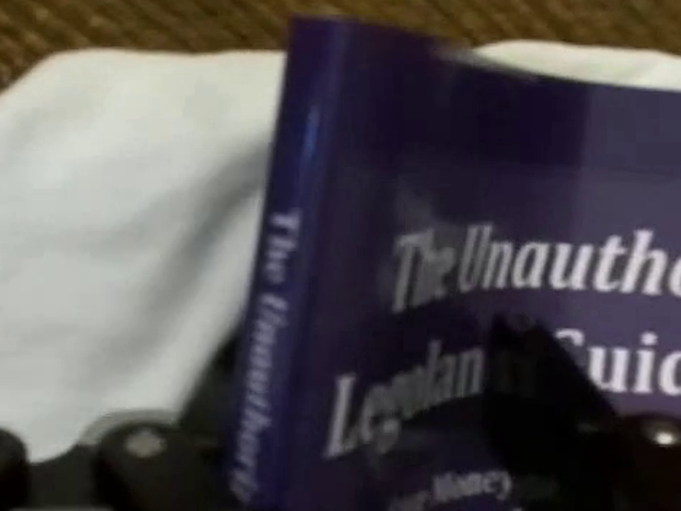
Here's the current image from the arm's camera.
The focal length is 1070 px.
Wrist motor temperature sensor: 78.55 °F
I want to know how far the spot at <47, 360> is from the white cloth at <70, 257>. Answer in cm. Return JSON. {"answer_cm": 1.6}
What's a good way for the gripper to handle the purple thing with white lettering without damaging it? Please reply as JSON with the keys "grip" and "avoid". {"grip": "hold it firmly but gently near the spine, keeping it closed", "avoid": "bending the cover or creasing the pages"}
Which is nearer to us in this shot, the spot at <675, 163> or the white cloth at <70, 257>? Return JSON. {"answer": "white cloth at <70, 257>"}
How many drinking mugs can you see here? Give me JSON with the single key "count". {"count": 0}
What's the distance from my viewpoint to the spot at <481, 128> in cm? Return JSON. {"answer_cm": 15.2}
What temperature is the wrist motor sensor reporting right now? 78.55 °F
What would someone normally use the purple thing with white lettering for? Reading for information
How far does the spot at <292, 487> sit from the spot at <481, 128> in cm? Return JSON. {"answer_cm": 5.9}
